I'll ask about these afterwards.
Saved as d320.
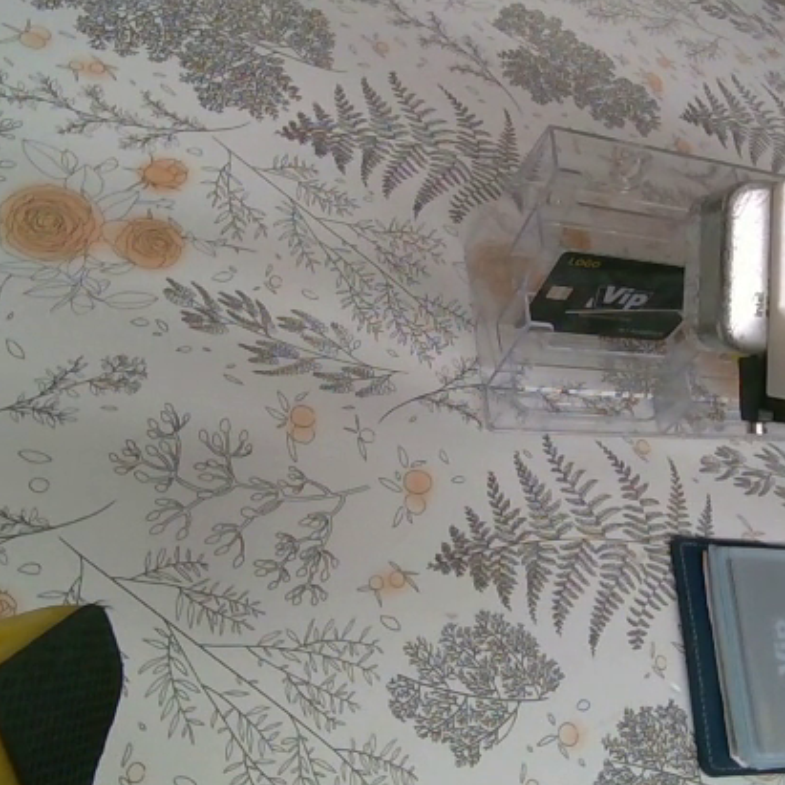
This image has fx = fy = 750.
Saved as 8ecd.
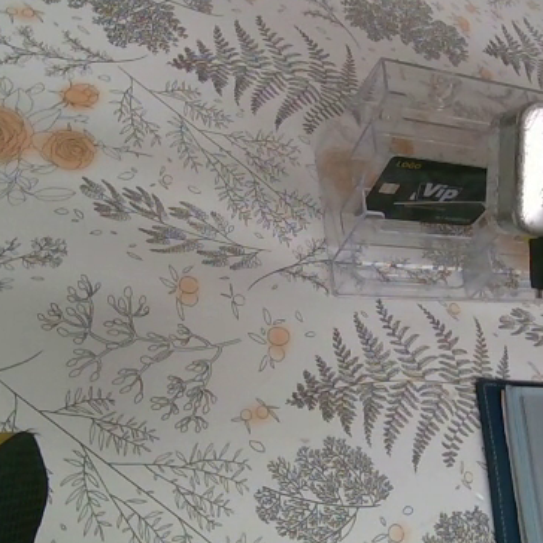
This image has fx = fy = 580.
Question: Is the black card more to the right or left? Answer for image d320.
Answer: right

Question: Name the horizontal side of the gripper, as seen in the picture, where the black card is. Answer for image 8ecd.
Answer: right

